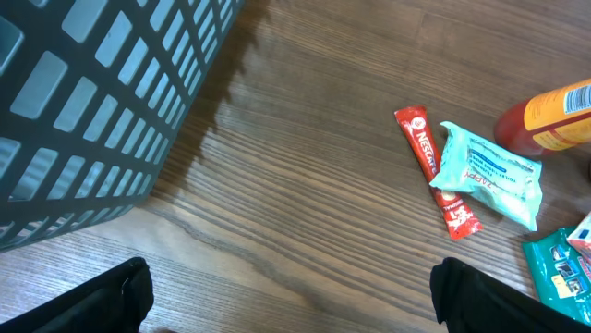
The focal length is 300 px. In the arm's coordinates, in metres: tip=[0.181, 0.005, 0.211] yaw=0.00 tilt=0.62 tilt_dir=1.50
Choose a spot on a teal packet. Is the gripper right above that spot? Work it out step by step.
Teal packet: pixel (483, 171)
Spot straight below the gripper: (284, 233)
Gap right in the picture ≈ 0.201 m
Gap up in the picture ≈ 0.063 m
Picture right, in the arm's axes = (cos(yaw), sin(yaw)) = (cos(0.00), sin(0.00)) = (1.000, 0.000)
Picture up, in the arm's axes = (-sin(yaw), cos(yaw)) = (0.000, 1.000)
Move = gap right * picture right + gap up * picture up = 0.201 * (1.000, 0.000) + 0.063 * (0.000, 1.000) = (0.201, 0.063) m
New position = tip + move = (0.181, 0.005) + (0.201, 0.063) = (0.382, 0.068) m
Distance to move = sqrt(0.201^2 + 0.063^2) = 0.211 m
Lined up (within 0.02 m)? 0.211 >= 0.02, so no
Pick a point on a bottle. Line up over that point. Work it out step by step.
Bottle: pixel (545, 125)
Spot straight below the gripper: (284, 233)
Gap right in the picture ≈ 0.247 m
Gap up in the picture ≈ 0.104 m
Picture right, in the arm's axes = (cos(yaw), sin(yaw)) = (cos(0.00), sin(0.00)) = (1.000, 0.000)
Picture up, in the arm's axes = (-sin(yaw), cos(yaw)) = (0.000, 1.000)
Move = gap right * picture right + gap up * picture up = 0.247 * (1.000, 0.000) + 0.104 * (0.000, 1.000) = (0.247, 0.104) m
New position = tip + move = (0.181, 0.005) + (0.247, 0.104) = (0.428, 0.109) m
Distance to move = sqrt(0.247^2 + 0.104^2) = 0.268 m
Lined up already (within 0.02 m)? 0.268 >= 0.02, so no
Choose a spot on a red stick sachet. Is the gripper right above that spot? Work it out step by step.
Red stick sachet: pixel (463, 222)
Spot straight below the gripper: (284, 233)
Gap right in the picture ≈ 0.189 m
Gap up in the picture ≈ 0.012 m
Picture right, in the arm's axes = (cos(yaw), sin(yaw)) = (cos(0.00), sin(0.00)) = (1.000, 0.000)
Picture up, in the arm's axes = (-sin(yaw), cos(yaw)) = (0.000, 1.000)
Move = gap right * picture right + gap up * picture up = 0.189 * (1.000, 0.000) + 0.012 * (0.000, 1.000) = (0.189, 0.012) m
New position = tip + move = (0.181, 0.005) + (0.189, 0.012) = (0.370, 0.017) m
Distance to move = sqrt(0.189^2 + 0.012^2) = 0.189 m
Lined up (within 0.02 m)? 0.189 >= 0.02, so no
